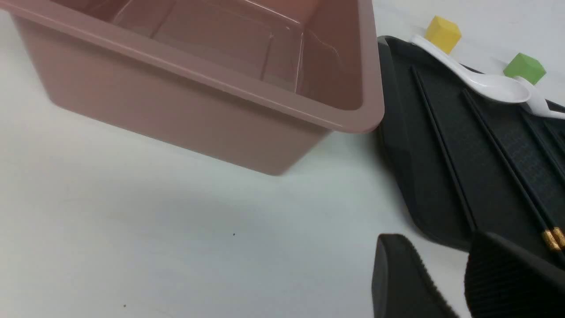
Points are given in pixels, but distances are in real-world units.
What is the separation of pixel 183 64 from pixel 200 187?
0.09 m

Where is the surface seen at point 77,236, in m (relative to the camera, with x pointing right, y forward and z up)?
(-0.107, 0.207, -0.038)

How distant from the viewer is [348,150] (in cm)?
33.7

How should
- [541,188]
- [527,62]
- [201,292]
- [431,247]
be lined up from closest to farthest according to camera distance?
[201,292], [431,247], [541,188], [527,62]

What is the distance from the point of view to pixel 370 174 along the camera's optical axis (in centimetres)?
32.7

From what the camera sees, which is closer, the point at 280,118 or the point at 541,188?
the point at 280,118

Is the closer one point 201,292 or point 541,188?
point 201,292

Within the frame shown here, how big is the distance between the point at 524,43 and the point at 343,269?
0.59 metres

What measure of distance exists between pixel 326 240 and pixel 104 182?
143 millimetres

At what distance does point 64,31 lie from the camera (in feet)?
0.59

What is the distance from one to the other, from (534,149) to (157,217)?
428 millimetres

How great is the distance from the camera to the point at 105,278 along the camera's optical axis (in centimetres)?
19.9

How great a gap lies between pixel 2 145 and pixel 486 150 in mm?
417

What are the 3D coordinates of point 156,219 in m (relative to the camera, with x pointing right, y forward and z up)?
(-0.073, 0.230, -0.032)

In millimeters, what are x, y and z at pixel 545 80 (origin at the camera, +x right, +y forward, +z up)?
(418, 639, 133)

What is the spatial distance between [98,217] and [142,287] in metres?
0.05

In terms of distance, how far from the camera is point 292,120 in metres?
0.22

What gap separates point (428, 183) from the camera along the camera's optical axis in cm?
34.3

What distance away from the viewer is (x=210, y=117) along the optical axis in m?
0.23

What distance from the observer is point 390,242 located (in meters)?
0.11

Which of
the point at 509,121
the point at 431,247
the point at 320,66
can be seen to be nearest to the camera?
the point at 431,247

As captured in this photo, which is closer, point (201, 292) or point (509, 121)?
point (201, 292)

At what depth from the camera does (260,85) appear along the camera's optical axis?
197 millimetres
